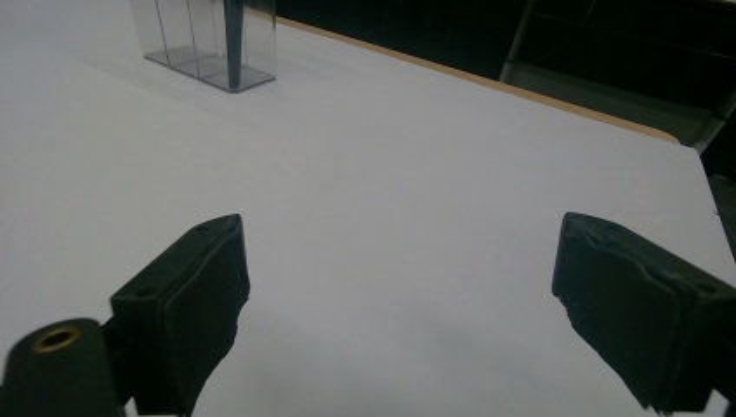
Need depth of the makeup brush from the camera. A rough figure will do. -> I don't see the makeup brush anywhere in the frame.
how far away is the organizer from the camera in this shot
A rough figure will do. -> 32 centimeters.
